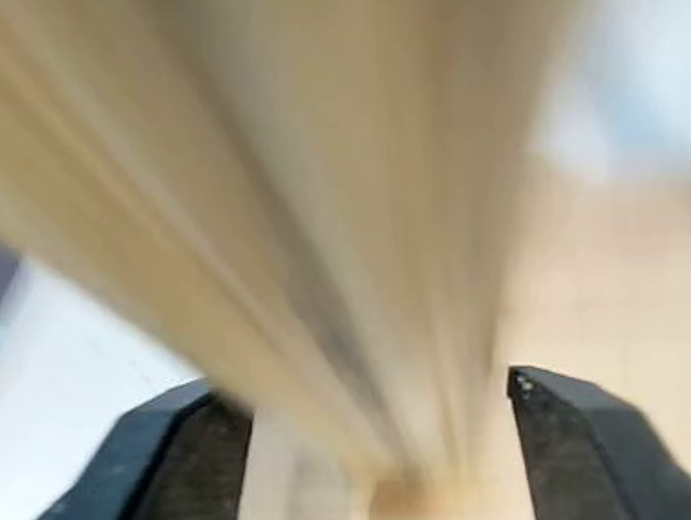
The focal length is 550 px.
distance camera the point at (150, 471)
The point at (150, 471) lies at roughly 64 mm from the camera.

distance camera the point at (141, 423)
The point at (141, 423) lies at roughly 73 mm from the camera.

distance camera the point at (11, 350)
The point at (11, 350) lies at roughly 221 mm from the camera.

distance camera the point at (48, 77)
The point at (48, 77) lies at roughly 55 mm from the camera.

